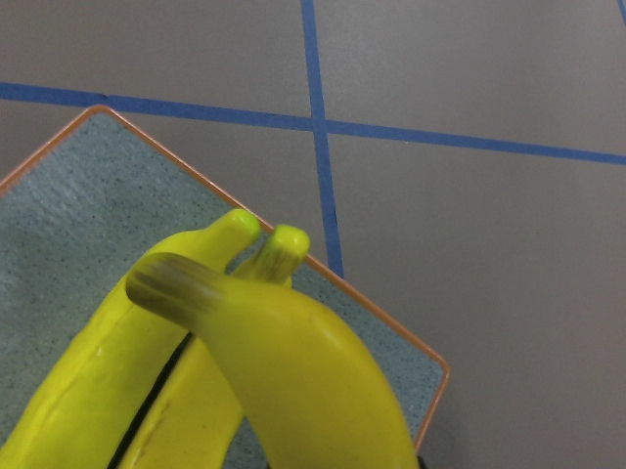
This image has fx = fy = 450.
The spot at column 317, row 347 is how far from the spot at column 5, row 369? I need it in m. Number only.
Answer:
0.134
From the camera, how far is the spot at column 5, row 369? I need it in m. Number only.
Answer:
0.173
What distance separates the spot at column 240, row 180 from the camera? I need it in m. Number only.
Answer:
0.281
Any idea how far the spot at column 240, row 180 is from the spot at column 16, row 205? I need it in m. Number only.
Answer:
0.127
